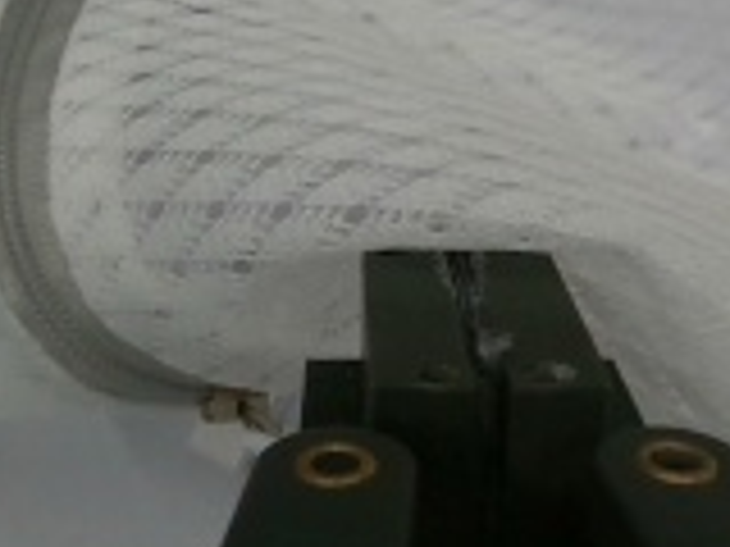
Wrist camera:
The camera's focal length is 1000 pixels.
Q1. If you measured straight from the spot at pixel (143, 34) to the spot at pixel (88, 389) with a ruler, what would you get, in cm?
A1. The spot at pixel (143, 34) and the spot at pixel (88, 389) sit about 5.0 cm from each other.

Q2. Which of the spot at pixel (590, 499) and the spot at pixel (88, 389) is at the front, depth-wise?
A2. Looking at the spot at pixel (590, 499) and the spot at pixel (88, 389), what sits nearer the lens is the spot at pixel (590, 499).

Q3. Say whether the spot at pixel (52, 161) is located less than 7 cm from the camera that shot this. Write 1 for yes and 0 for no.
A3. 0

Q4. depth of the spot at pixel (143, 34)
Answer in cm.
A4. Looking through the camera, the spot at pixel (143, 34) is about 12.5 cm away.

